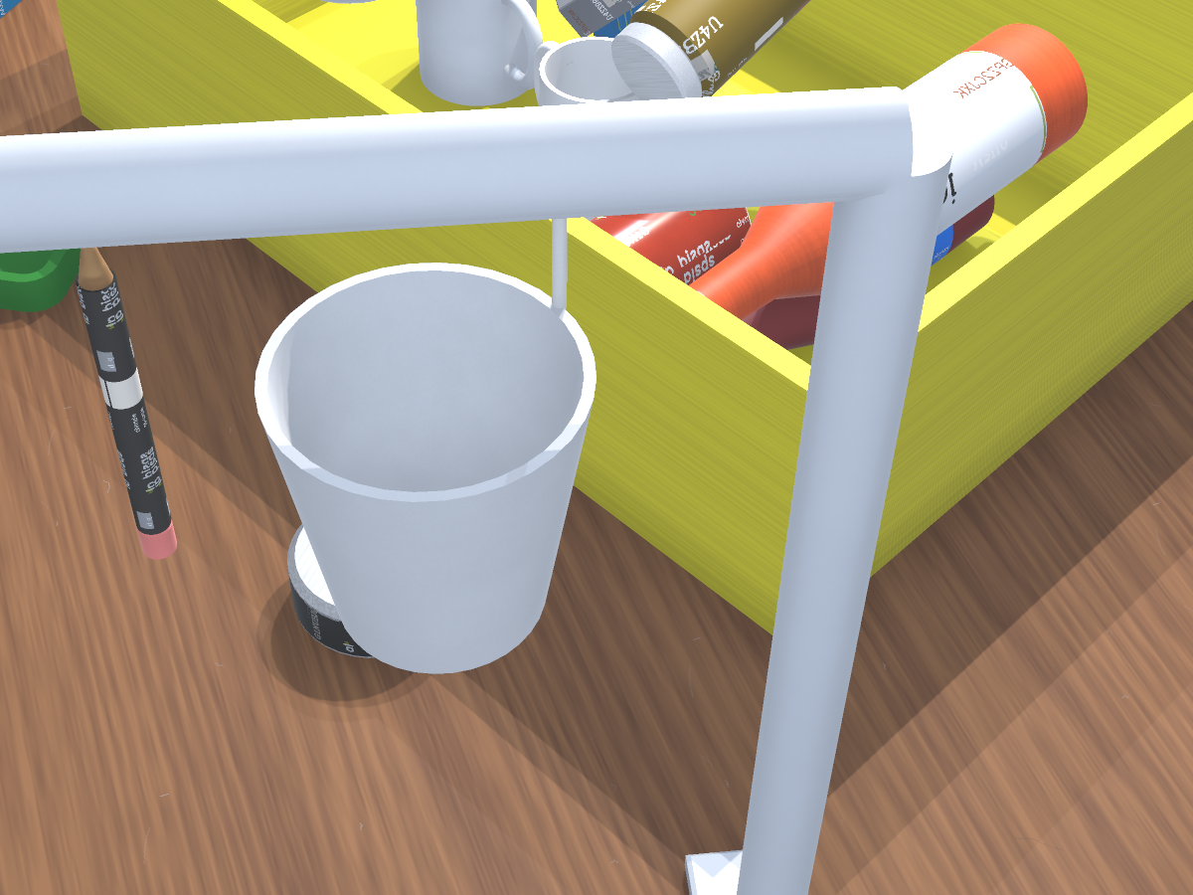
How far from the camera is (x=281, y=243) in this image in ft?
3.53

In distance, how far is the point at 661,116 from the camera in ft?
1.37

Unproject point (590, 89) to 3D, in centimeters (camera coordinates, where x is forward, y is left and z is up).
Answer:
(111.8, 0.4, 21.7)

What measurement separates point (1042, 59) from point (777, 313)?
0.675ft

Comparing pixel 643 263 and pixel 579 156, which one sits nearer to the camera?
pixel 579 156

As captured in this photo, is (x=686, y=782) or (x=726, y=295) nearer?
(x=686, y=782)

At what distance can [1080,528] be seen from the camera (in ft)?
3.15

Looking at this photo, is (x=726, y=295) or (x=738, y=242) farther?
(x=738, y=242)

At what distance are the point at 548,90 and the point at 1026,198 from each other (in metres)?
0.31

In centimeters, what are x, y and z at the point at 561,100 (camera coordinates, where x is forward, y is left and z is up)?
(105.5, 2.0, 19.8)

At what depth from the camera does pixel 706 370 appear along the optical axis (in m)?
0.83

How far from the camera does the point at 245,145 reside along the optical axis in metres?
0.41

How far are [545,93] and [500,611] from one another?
652 millimetres

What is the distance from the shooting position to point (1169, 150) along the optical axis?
92.0 centimetres

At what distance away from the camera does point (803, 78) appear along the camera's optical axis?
48.21 inches

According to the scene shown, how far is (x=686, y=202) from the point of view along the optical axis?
423mm

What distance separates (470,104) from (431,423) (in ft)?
2.42
